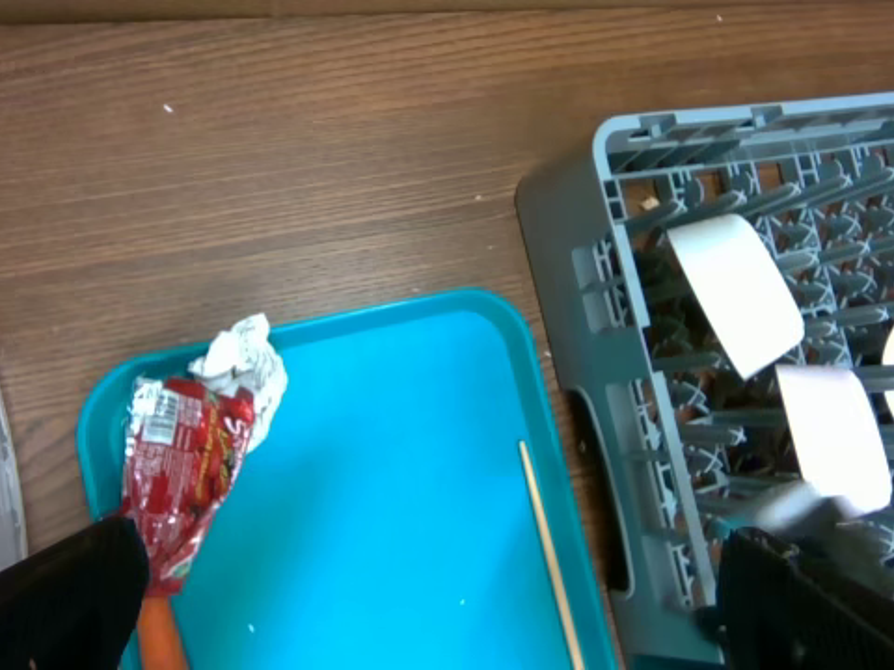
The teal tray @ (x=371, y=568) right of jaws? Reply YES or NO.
NO.
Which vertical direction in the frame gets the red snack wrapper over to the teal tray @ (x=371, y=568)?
Down.
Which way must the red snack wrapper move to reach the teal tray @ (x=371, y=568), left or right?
Right.
